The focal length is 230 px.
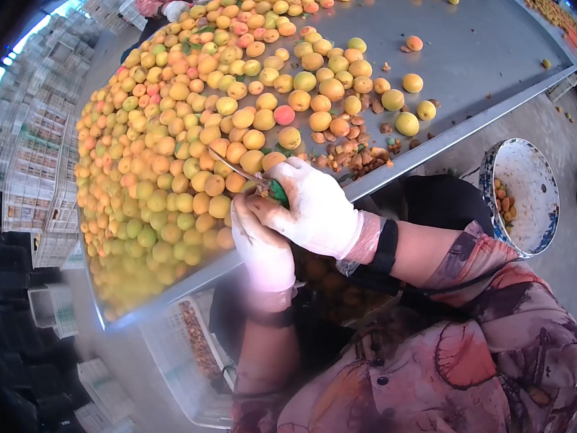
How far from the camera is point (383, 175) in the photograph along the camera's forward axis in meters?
0.312

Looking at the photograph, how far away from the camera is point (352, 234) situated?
0.234 m

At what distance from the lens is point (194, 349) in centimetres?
75.4

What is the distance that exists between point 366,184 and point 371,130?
0.132 m

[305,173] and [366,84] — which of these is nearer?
[305,173]

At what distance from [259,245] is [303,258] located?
308mm

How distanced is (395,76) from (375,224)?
0.364 metres

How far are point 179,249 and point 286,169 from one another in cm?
30.2

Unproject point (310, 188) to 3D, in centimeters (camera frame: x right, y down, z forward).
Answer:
(2.2, -2.8, 22.7)

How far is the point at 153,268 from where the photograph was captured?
39.7 cm

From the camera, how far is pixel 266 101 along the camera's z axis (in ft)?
1.317

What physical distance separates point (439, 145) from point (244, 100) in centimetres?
40.9

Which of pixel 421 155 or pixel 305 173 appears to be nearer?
pixel 305 173

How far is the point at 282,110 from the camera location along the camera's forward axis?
1.294 feet

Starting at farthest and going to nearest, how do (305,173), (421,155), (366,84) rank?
(366,84)
(421,155)
(305,173)

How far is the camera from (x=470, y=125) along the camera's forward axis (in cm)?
28.3

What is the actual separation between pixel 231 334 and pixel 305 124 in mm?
421

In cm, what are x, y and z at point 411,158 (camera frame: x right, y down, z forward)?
(18.7, -9.1, 30.3)

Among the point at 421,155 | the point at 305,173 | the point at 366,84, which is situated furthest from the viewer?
the point at 366,84

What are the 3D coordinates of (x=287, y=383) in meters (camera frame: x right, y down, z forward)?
(-0.006, 0.238, 0.257)

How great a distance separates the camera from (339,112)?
39.2 cm

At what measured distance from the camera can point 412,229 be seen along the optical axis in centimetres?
22.8
